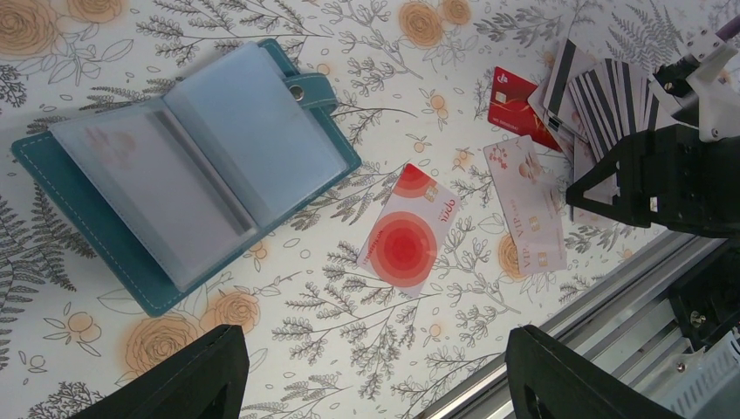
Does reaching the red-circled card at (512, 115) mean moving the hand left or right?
right
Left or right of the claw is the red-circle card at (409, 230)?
right
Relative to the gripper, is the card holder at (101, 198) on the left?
yes
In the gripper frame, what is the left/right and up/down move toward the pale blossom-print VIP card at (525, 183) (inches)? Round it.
right: 5 inches, down: 2 inches
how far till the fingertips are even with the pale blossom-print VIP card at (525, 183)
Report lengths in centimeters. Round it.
roughly 23 centimeters
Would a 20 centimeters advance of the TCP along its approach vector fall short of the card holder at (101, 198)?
no
